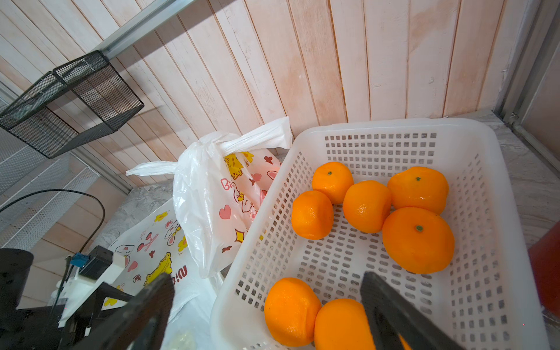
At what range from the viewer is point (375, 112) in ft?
1.440

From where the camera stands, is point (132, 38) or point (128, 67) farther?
point (128, 67)

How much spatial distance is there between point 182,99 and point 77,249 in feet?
2.068

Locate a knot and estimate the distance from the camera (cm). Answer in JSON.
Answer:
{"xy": [211, 143], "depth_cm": 34.5}

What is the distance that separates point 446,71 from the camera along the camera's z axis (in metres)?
0.360

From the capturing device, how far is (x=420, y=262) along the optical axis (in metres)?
0.230

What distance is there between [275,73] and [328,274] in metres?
0.389

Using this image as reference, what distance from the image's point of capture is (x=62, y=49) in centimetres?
48.4

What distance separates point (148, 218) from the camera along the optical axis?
0.610 metres

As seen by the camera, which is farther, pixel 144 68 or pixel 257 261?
pixel 144 68

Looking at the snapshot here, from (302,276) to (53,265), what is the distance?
81.2 cm

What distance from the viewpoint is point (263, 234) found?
0.981 feet

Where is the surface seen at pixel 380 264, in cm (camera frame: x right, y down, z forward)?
(16.4, 12.5, 28.6)

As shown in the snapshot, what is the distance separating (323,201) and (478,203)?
17.7 centimetres

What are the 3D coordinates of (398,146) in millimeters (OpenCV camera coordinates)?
(211, -39, 315)

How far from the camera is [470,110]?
0.390 metres

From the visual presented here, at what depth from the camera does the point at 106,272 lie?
293 mm

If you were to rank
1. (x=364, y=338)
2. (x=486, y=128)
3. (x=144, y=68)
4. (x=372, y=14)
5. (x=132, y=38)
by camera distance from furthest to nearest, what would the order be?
(x=144, y=68) → (x=132, y=38) → (x=372, y=14) → (x=486, y=128) → (x=364, y=338)
